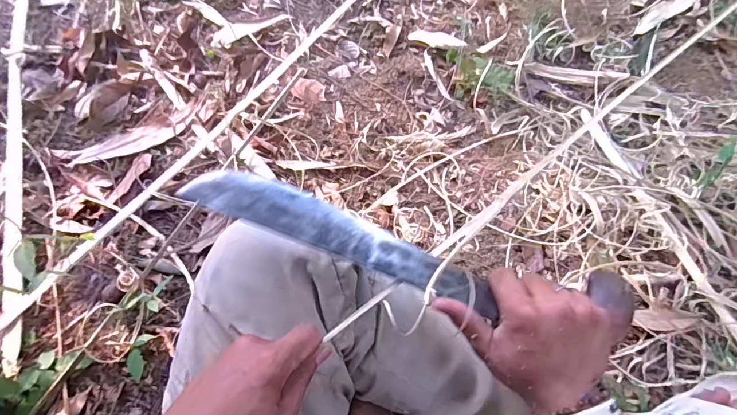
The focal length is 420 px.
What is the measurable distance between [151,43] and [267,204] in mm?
650

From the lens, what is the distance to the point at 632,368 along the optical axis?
0.52 m

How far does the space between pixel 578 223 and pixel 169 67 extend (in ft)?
2.38

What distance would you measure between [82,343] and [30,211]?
9.01 inches

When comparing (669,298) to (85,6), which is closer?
(669,298)

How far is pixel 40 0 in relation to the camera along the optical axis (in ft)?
2.82

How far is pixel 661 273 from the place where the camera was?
1.816ft

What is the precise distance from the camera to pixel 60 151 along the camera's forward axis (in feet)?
2.28

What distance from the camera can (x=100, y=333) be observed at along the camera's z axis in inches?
21.51

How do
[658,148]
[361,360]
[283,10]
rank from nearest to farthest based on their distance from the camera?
[361,360] → [658,148] → [283,10]

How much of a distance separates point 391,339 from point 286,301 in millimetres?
103

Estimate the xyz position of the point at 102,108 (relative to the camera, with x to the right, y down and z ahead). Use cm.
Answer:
(-45.6, -16.9, 72.3)

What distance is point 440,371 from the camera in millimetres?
395

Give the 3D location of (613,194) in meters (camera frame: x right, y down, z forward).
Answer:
(0.342, -0.018, 0.590)

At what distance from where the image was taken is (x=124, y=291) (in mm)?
565

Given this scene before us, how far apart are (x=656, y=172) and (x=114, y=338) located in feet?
2.54

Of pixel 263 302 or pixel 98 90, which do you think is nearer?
pixel 263 302

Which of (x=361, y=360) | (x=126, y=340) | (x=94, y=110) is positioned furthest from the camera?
(x=94, y=110)

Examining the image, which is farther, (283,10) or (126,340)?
(283,10)

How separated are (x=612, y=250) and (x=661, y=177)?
0.14 meters

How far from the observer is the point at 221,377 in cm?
27.7

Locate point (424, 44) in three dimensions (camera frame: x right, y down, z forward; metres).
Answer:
(0.100, -0.288, 0.749)

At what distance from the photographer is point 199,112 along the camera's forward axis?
69.9 cm
